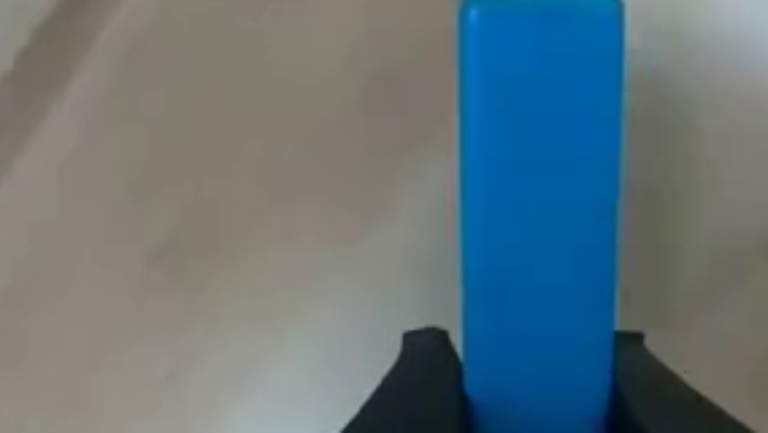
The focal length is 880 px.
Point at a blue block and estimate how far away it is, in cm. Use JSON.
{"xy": [539, 33], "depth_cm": 7.9}
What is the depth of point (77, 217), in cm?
12.1
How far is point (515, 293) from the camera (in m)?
0.085
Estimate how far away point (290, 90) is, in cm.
11.6
